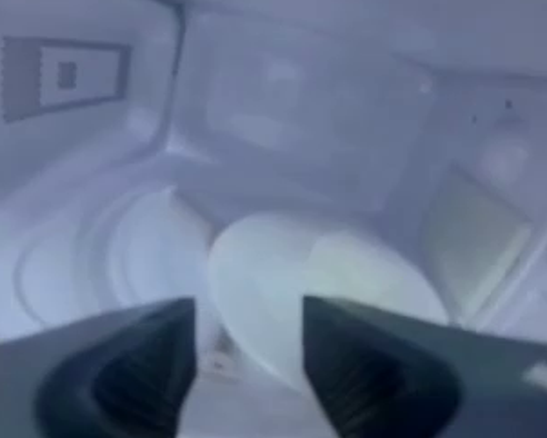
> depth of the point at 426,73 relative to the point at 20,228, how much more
9.2cm
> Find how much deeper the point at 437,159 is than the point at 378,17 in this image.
6.0cm
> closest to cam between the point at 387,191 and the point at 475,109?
the point at 475,109
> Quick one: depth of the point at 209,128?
29.6cm
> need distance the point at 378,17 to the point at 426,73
8.8cm
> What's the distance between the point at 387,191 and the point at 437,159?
7.0cm
